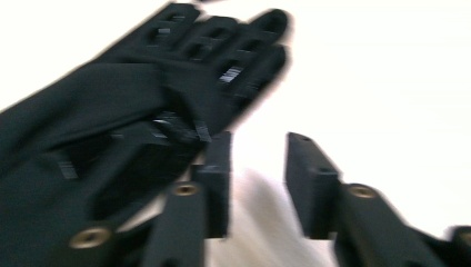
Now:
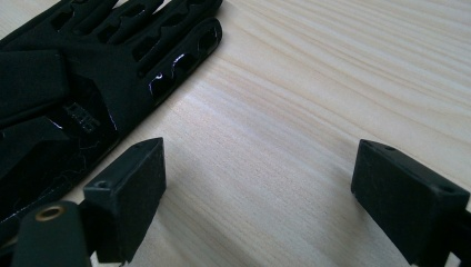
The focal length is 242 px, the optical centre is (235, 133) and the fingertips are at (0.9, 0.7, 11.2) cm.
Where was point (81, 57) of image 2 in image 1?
[172, 71]
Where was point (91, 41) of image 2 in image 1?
[180, 59]
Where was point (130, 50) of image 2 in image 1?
[212, 69]
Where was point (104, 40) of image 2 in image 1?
[191, 59]
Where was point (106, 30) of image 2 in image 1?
[193, 49]
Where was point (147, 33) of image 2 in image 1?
[226, 55]
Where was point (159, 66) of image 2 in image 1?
[238, 87]
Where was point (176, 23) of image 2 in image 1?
[250, 49]
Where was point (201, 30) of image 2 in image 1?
[271, 58]
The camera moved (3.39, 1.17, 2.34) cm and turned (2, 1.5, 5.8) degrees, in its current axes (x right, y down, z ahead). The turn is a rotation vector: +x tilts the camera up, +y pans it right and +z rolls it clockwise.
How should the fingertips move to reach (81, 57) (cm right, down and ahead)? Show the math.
In image 1: (172, 71)
Lens distortion: small
Corrected for the turn = (172, 71) rotated by (-2, -1.5, -5.8) degrees = (160, 86)
Disparity in x = 160 − 81 = 79 px
Pixels from centre = 160 − 235 = -75 px
Depth = (focal length × move right − pixels from centre × move ahead) ÷ disparity = (242 × 3.39 − (-75) × 2.34) ÷ 79 = (820.38 − (-175.5)) ÷ 79 = 995.88 ÷ 79 = 12.6 cm
Right of the camera = (x − centre x) × depth ÷ focal length = (81 − 235) × 12.6 ÷ 242 = -8.0 cm
Down from the camera = (y − centre y) × depth ÷ focal length = (57 − 133) × 12.6 ÷ 242 = -4.0 cm
Offset = (right, down, depth) − fingertips = (-8.0, -4.0, 12.6) − (0.9, 0.7, 11.2) = (-8.9, -4.7, 1.4) cm
Between the fingers? no
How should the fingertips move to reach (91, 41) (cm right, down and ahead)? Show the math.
In image 1: (180, 59)
Lens distortion: small
Corrected for the turn = (180, 59) rotated by (-2, -1.5, -5.8) degrees = (167, 74)
Disparity in x = 167 − 91 = 76 px
Pixels from centre = 167 − 235 = -68 px
Depth = (focal length × move right − pixels from centre × move ahead) ÷ disparity = (242 × 3.39 − (-68) × 2.34) ÷ 76 = (820.38 − (-159.12)) ÷ 76 = 979.5 ÷ 76 = 12.9 cm
Right of the camera = (x − centre x) × depth ÷ focal length = (91 − 235) × 12.9 ÷ 242 = -7.7 cm
Down from the camera = (y − centre y) × depth ÷ focal length = (41 − 133) × 12.9 ÷ 242 = -4.9 cm
Offset = (right, down, depth) − fingertips = (-7.7, -4.9, 12.9) − (0.9, 0.7, 11.2) = (-8.6, -5.6, 1.7) cm
Between the fingers? no
